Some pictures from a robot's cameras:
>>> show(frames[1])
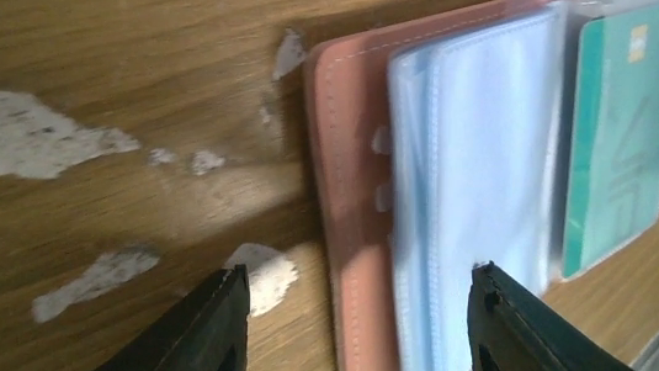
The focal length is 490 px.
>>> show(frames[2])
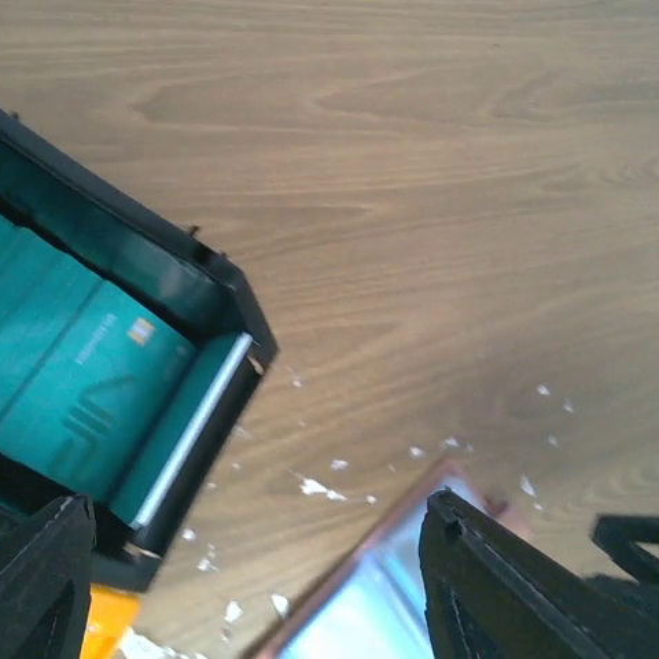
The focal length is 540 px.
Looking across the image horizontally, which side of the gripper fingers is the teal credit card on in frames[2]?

left

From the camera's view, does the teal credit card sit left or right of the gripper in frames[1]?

right

